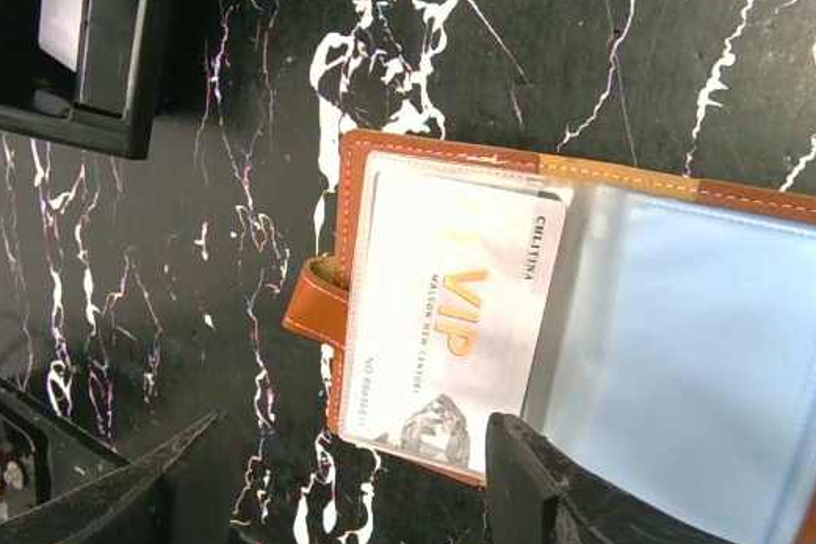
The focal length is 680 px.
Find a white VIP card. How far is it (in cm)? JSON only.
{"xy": [454, 239], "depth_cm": 19.1}
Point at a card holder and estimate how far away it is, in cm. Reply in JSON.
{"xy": [755, 309], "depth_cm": 16.1}
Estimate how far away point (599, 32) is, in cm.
17.6
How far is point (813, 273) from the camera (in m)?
0.15
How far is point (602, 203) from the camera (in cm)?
17.6
